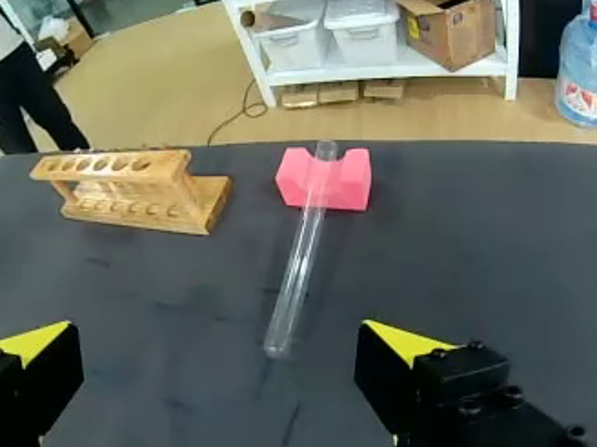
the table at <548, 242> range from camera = 0.283 m
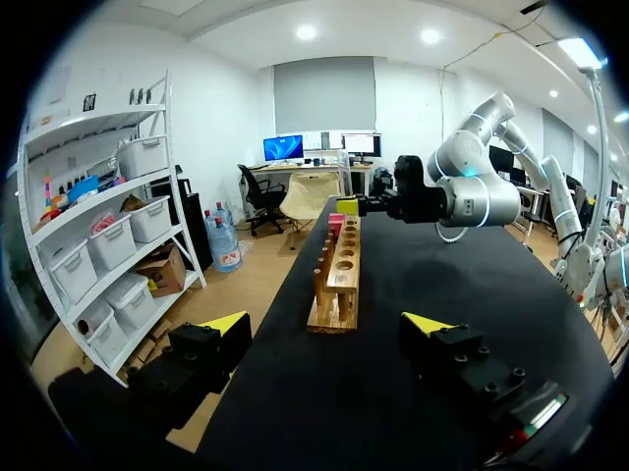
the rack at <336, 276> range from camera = 0.248 m
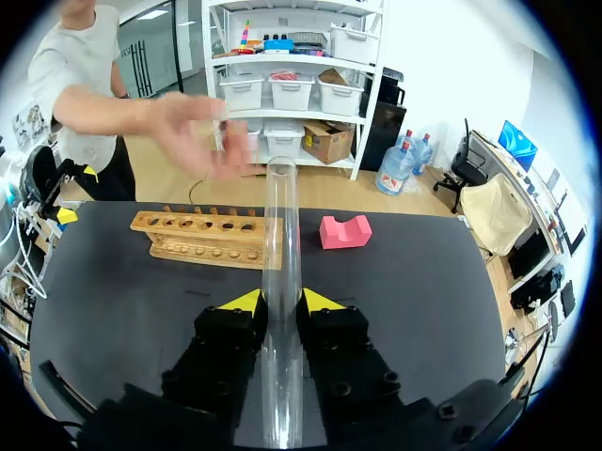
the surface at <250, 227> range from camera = 0.255 m
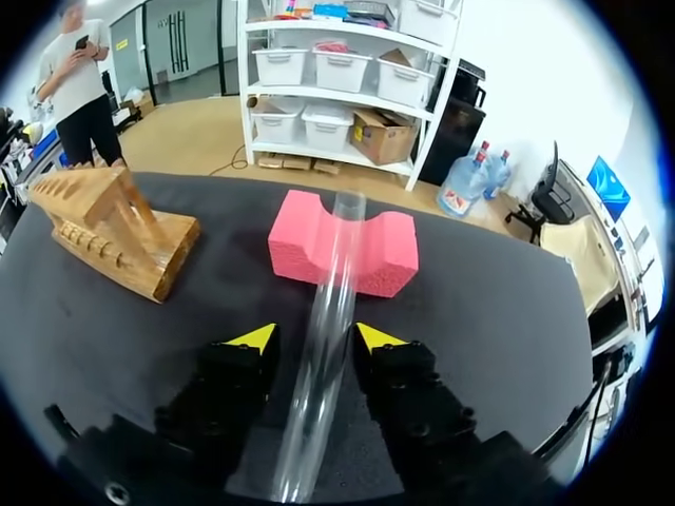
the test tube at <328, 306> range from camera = 0.104 m
